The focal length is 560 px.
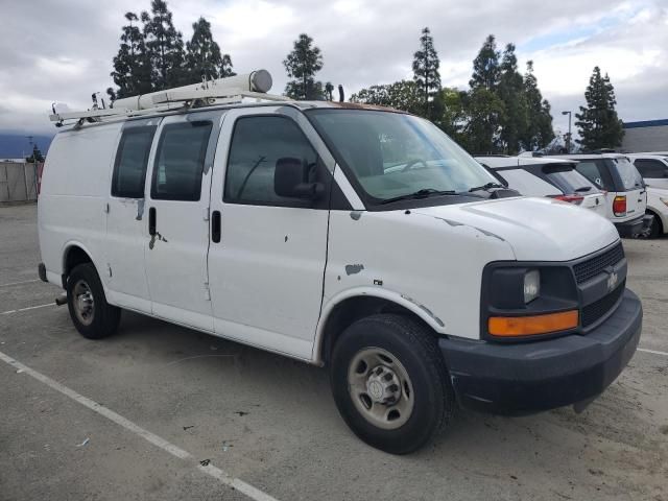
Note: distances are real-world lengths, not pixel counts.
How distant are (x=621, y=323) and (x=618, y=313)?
164 millimetres

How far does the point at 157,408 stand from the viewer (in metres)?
4.11

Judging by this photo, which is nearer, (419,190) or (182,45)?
(419,190)

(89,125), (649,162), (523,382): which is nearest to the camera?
(523,382)

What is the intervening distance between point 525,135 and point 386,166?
217 ft

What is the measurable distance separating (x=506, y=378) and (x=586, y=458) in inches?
40.6

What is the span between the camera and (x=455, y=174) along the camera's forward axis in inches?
154

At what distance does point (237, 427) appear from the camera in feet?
12.5

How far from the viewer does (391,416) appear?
3.38 metres

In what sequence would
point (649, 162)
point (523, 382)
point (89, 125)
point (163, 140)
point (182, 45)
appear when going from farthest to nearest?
point (182, 45)
point (649, 162)
point (89, 125)
point (163, 140)
point (523, 382)

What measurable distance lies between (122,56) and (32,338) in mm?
48563

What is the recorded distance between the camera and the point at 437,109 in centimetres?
4397

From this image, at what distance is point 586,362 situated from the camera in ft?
9.39

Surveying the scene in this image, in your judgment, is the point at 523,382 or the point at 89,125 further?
the point at 89,125

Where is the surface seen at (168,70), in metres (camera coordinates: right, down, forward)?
(-14.54, -15.82, 49.38)

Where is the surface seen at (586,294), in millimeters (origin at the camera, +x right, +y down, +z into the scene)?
(1339, 236, 2984)

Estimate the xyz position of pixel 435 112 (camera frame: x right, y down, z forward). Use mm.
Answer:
(7957, -10814, 43938)

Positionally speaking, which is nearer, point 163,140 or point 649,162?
point 163,140

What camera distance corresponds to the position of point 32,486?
315 cm

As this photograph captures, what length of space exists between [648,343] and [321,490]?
3893mm

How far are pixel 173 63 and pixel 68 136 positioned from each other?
156 ft

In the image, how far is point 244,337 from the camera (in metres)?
4.05

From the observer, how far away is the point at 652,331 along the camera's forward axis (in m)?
5.80
